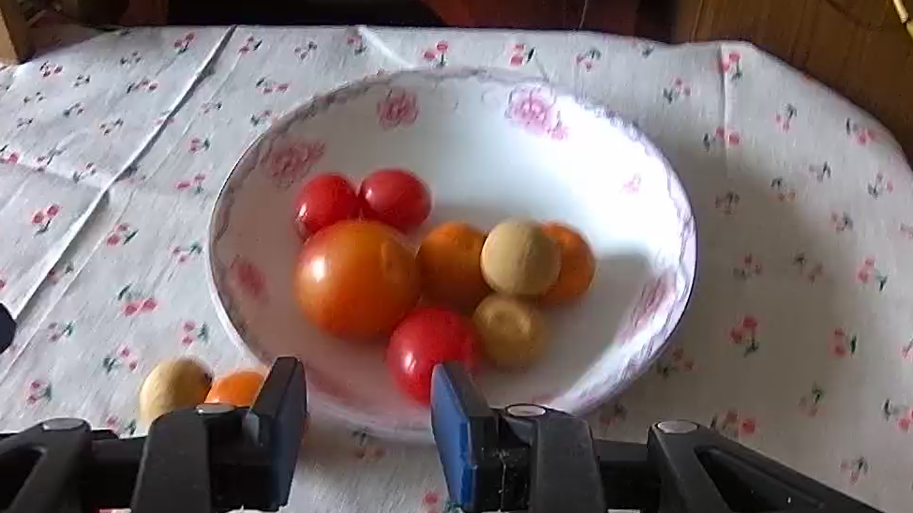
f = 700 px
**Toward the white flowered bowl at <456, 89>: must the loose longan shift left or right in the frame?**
Right

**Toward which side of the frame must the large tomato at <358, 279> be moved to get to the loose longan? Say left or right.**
Left

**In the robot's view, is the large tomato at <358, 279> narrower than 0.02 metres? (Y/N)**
N

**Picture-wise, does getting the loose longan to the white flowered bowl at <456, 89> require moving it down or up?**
Up

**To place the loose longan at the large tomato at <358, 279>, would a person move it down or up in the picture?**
Up

